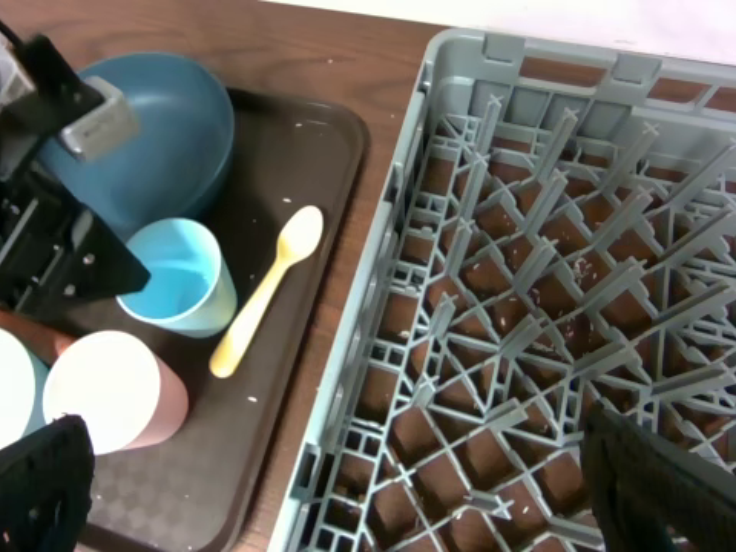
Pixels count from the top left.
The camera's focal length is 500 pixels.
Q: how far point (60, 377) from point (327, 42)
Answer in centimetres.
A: It comes to 40.9 cm.
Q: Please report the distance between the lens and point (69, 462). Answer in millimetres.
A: About 84 mm.
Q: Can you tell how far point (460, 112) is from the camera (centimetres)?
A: That's 45.1 cm.
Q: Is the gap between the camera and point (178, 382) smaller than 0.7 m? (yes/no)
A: Yes.
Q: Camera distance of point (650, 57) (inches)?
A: 14.5 in.
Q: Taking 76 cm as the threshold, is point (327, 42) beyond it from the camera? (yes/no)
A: No.
